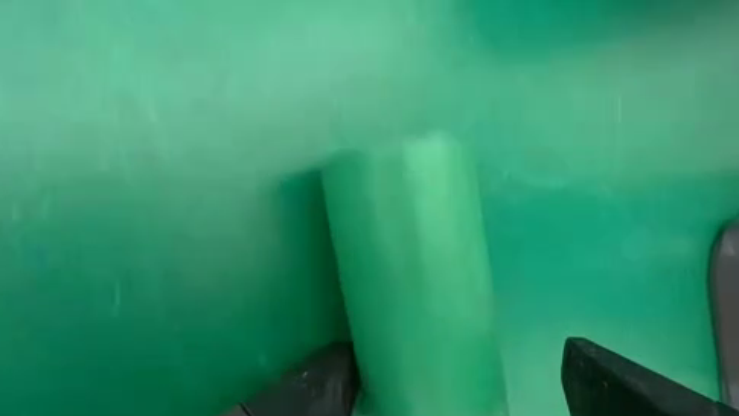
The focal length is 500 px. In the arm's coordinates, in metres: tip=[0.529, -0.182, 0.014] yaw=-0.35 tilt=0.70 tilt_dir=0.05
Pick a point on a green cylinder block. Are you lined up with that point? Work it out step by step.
Green cylinder block: at (418, 290)
Spot straight below the gripper: (451, 365)
Offset right in the image ≈ -0.017 m
Offset up in the image ≈ 0.019 m
Image right, in the arm's axes = (cos(yaw), sin(yaw)) = (cos(-0.35), sin(-0.35)) = (0.939, -0.343)
Image up, in the arm's axes = (-sin(yaw), cos(yaw)) = (0.343, 0.939)
Move = offset right × image right + offset up × image up = -0.017 × (0.939, -0.343) + 0.019 × (0.343, 0.939) = (-0.009, 0.024) m
Target = tip + move = (0.529, -0.182) + (-0.009, 0.024) = (0.520, -0.158) m
Length of the move = √((-0.009)² + 0.024²) = 0.026 m
Lined up (within 0.02 m)? 0.026 ≥ 0.02, so no
